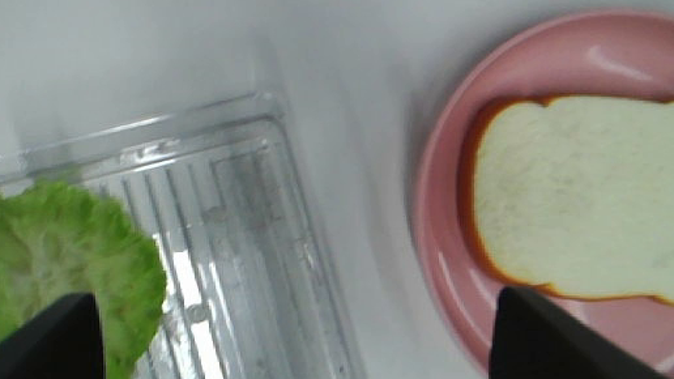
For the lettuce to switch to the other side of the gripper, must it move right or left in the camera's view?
right
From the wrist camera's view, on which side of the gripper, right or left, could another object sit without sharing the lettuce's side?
right
